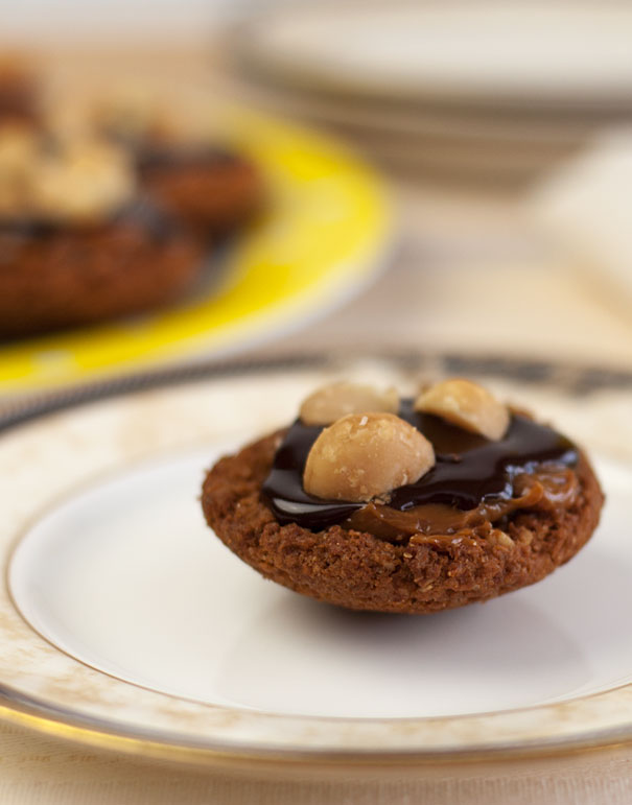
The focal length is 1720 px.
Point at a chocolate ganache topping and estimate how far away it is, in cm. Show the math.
Position in the image: (448, 477)
Edges: (263, 490), (577, 449)
Size in the image = sqrt((577 - 263)^2 + (490 - 449)^2) = 317 px
Actual size ≈ 4.8 cm
Distance from the camera = focal length * actual size / size in the image = 1720 * 4.8 / 317 = 26.0 cm
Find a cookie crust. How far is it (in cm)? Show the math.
Position in the image: (383, 560)
Edges: (208, 522), (571, 557)
Size in the image = sqrt((571 - 208)^2 + (557 - 522)^2) = 365 px
Actual size ≈ 5.4 cm
Distance from the camera = focal length * actual size / size in the image = 1720 * 5.4 / 365 = 25.4 cm
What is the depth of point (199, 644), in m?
0.266
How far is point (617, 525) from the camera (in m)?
0.294
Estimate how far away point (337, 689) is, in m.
0.254
